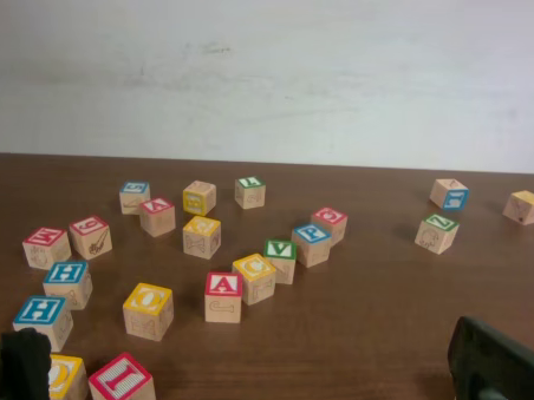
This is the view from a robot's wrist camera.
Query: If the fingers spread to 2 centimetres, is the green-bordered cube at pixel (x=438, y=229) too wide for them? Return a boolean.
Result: true
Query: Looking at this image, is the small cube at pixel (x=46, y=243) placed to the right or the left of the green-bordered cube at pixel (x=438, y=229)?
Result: left
